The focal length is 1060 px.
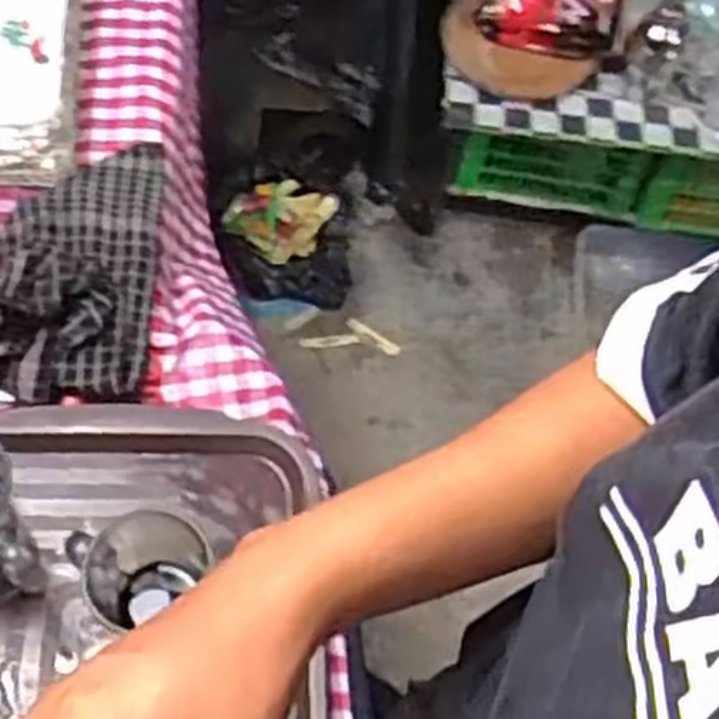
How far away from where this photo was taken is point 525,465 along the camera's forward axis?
0.427 m

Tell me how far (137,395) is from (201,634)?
18.55 inches

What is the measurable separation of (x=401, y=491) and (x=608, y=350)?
113 mm

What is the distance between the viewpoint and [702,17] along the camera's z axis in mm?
1565

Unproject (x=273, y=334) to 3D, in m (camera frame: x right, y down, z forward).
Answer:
(-0.142, -0.042, 1.733)

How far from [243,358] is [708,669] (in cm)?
59.3

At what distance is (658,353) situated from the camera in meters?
0.442

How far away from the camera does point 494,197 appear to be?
178.1 cm

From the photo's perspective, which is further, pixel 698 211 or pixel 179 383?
pixel 698 211

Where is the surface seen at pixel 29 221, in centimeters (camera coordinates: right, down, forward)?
(-26.4, -11.0, 83.7)

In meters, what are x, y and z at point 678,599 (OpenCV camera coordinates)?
(0.091, 0.069, 0.313)

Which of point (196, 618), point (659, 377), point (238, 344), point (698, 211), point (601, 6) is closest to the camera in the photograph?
point (196, 618)

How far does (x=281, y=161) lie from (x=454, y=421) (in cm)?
49.1

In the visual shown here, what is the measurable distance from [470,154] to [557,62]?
9.64 inches

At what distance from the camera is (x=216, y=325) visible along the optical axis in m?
0.857

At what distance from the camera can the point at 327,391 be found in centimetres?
170.0

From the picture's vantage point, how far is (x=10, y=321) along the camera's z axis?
757 mm

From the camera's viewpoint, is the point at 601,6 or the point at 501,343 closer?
the point at 601,6

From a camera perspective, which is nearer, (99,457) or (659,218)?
(99,457)

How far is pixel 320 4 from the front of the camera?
1340 mm

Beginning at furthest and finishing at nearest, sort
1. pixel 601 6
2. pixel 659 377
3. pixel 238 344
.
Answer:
pixel 601 6, pixel 238 344, pixel 659 377

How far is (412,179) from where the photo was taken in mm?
1730

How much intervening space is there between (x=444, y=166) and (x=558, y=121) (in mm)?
281
